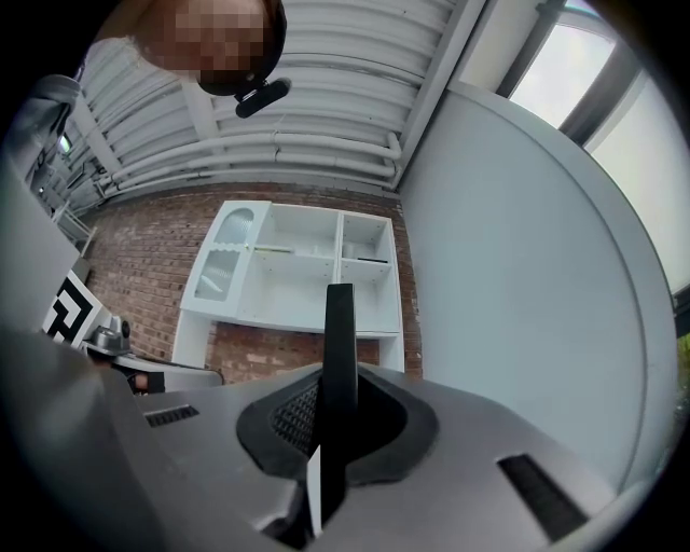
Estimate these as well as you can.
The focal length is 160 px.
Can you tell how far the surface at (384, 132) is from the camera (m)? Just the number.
1.219
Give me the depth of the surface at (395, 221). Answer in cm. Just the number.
140.1
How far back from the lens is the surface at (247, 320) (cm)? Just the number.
59.3
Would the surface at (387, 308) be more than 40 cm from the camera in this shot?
Yes.
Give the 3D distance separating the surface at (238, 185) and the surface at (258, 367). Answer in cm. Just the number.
156.1
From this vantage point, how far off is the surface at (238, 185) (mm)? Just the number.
1267
